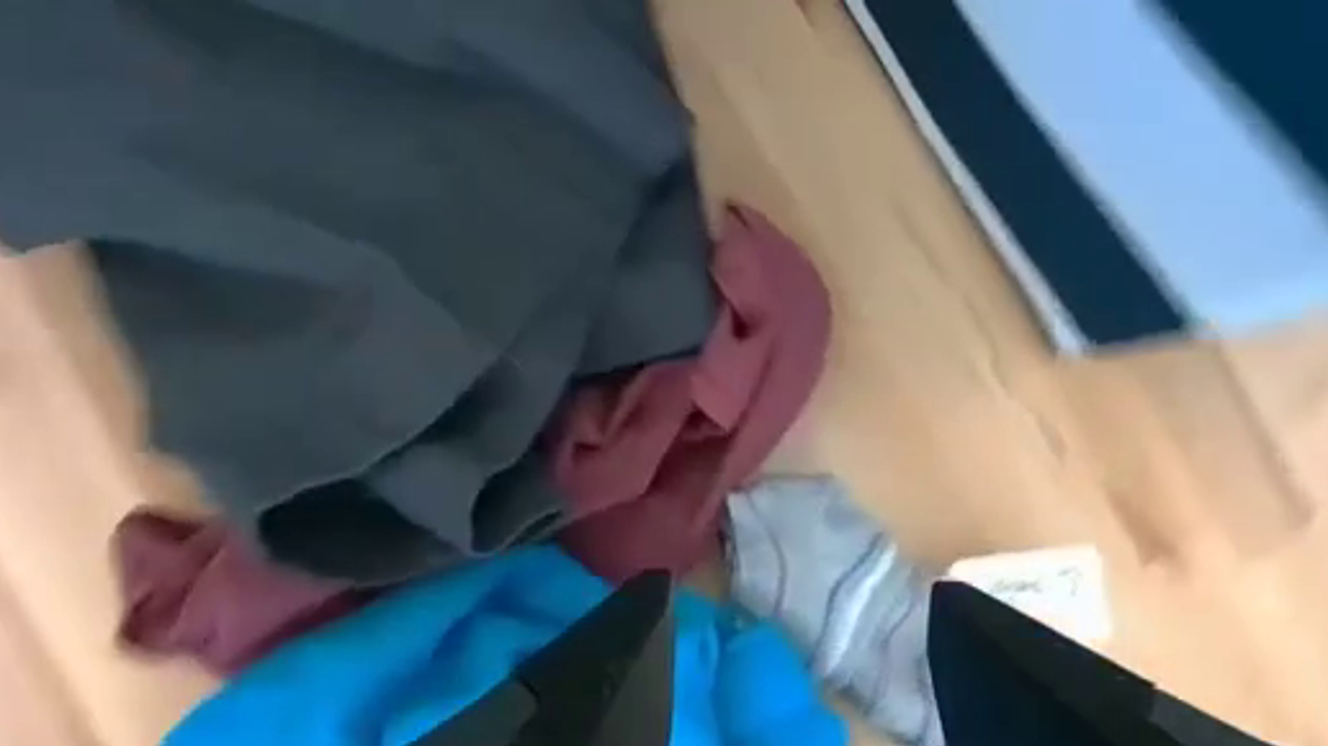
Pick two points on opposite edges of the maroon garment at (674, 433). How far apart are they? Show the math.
True size ≈ 12.8 cm
Edges: (575, 552), (813, 269)
Size in pixels = √((813 − 575)² + (552 − 269)²) = 370 px
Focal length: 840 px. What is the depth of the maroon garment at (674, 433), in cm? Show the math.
Distance from the camera = focal length × true size ÷ size in pixels = 840 × 12.8 ÷ 370 = 29.1 cm
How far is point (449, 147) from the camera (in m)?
0.240
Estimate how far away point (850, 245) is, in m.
0.336
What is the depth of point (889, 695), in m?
0.282
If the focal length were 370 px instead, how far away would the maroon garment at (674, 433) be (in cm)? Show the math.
Distance from the camera = focal length × true size ÷ size in pixels = 370 × 12.8 ÷ 370 = 12.8 cm
